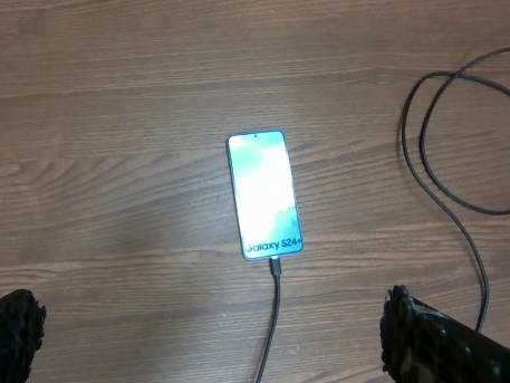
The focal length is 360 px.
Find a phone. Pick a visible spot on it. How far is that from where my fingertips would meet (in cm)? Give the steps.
Where the fingertips would meet: at (212, 311), depth ~ 9.5 cm
Phone: at (261, 172), depth ~ 46.1 cm
Ahead = object depth - fingertip depth = 46.1 - 9.5 = 36.6 cm
Right of the fingertips ~ 5.8 cm
Down from the fingertips ~ -4.6 cm
Total distance = sqrt(ahead**2 + right**2 + down**2) = sqrt(36.6**2 + 5.8**2 + (-4.6)**2) = 37.3 cm
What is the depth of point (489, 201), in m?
0.49
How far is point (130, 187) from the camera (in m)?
0.45
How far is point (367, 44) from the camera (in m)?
0.51
